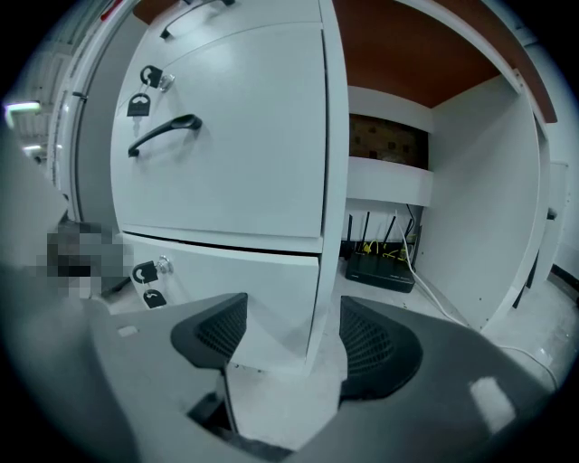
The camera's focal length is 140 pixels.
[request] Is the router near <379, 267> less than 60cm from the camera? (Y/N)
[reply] Y.
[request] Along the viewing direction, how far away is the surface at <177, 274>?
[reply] 12.6cm.
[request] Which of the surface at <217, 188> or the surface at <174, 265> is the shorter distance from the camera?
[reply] The surface at <217, 188>.
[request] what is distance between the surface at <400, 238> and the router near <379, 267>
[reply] 23.2cm.
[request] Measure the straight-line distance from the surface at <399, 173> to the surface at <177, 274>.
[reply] 65.3cm.
